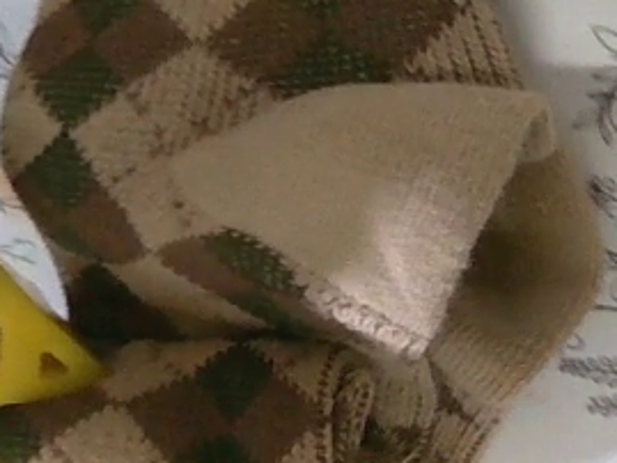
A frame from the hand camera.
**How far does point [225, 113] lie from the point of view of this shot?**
roughly 135 mm

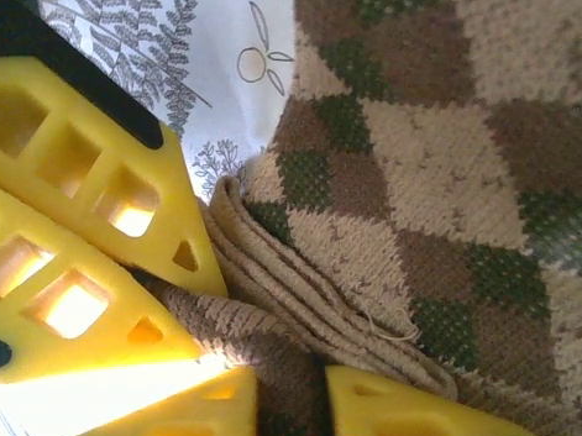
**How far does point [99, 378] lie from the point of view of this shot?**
roughly 174 mm

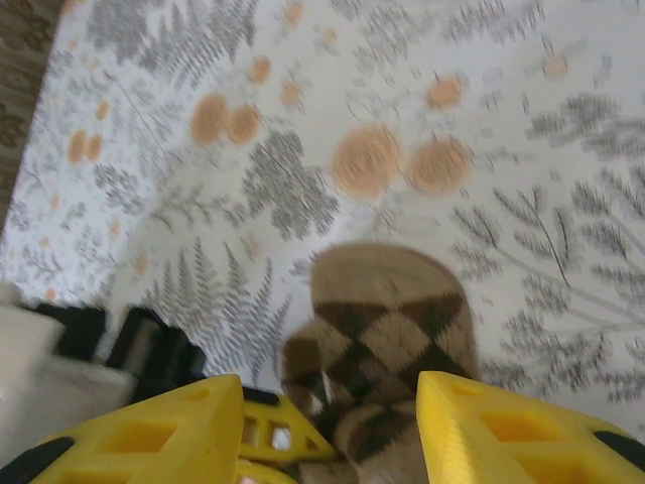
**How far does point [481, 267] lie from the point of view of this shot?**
roughly 176 mm

